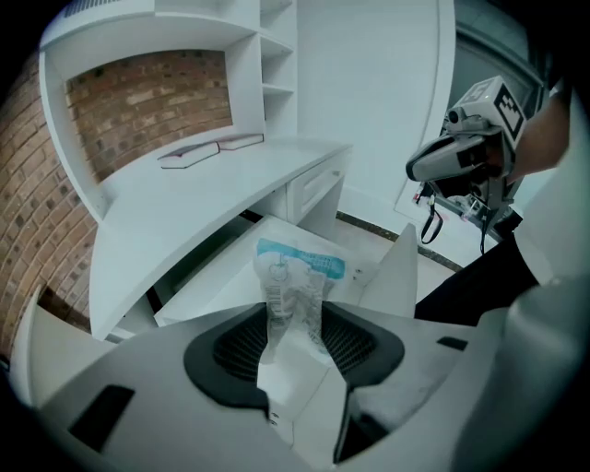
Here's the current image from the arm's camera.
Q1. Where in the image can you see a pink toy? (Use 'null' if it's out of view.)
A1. null

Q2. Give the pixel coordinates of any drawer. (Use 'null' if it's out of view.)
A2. x=217, y=276

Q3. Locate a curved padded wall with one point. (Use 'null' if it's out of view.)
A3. null

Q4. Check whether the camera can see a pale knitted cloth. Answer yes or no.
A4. no

